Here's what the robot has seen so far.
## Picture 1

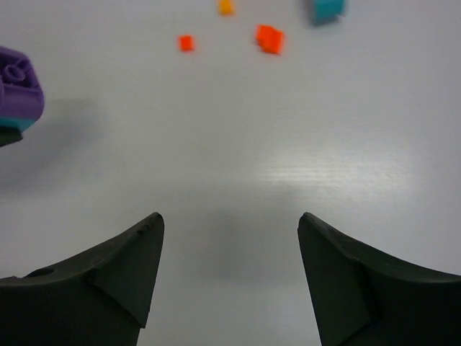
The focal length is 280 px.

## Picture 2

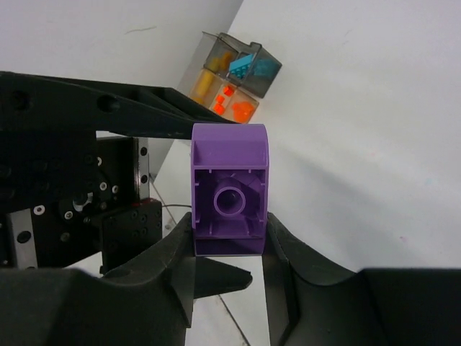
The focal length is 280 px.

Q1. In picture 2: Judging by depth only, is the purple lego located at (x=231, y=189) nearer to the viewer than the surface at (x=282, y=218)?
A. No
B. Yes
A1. B.

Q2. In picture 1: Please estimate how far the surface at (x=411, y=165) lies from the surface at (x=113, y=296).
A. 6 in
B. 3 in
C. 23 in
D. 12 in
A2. D.

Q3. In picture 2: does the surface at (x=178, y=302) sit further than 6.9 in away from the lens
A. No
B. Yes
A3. A.

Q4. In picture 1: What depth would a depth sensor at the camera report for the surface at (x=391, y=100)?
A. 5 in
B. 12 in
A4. B.

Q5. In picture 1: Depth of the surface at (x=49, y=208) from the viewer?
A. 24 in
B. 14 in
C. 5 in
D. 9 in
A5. B.

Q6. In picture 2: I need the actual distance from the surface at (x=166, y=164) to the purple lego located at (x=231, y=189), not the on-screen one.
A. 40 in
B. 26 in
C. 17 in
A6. B.

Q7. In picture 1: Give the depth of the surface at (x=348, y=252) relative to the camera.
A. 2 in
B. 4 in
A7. B.

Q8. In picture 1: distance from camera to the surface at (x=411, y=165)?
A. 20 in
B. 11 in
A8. B.

